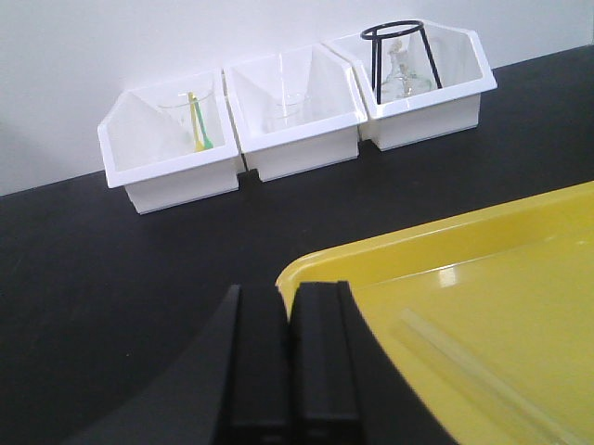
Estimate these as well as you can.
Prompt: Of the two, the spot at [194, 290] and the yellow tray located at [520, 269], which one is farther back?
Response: the spot at [194, 290]

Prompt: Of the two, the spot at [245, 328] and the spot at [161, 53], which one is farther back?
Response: the spot at [161, 53]

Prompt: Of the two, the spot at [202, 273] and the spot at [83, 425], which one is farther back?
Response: the spot at [202, 273]

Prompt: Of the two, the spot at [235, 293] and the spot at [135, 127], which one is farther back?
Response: the spot at [135, 127]

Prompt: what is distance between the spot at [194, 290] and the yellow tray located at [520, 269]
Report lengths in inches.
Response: 10.7 in

